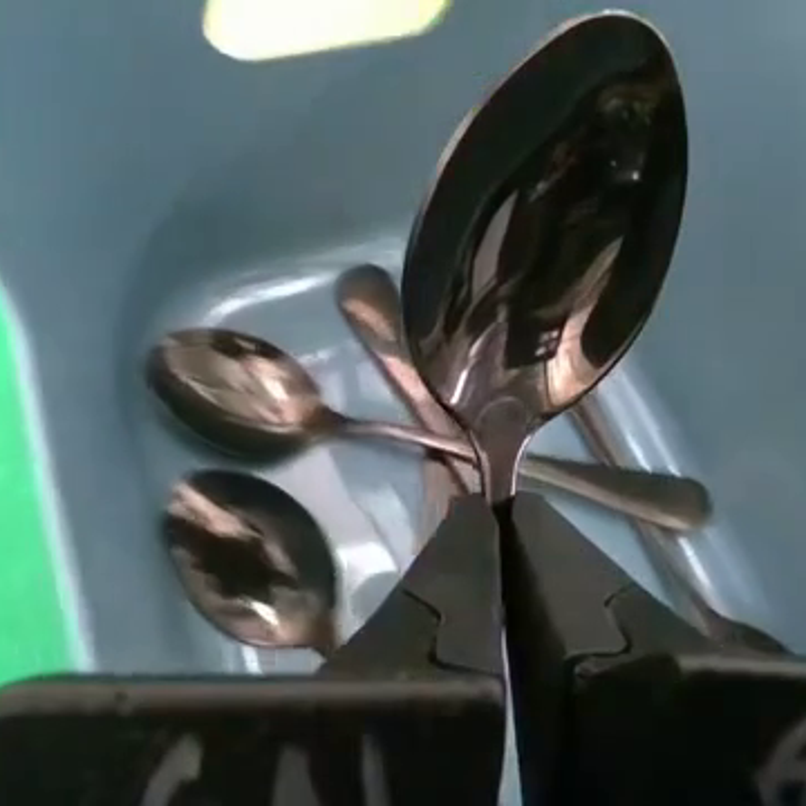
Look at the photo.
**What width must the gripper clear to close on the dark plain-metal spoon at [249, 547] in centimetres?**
4.7

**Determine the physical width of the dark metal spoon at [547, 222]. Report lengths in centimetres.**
5.7

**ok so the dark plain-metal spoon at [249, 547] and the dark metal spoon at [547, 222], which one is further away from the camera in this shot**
dark plain-metal spoon

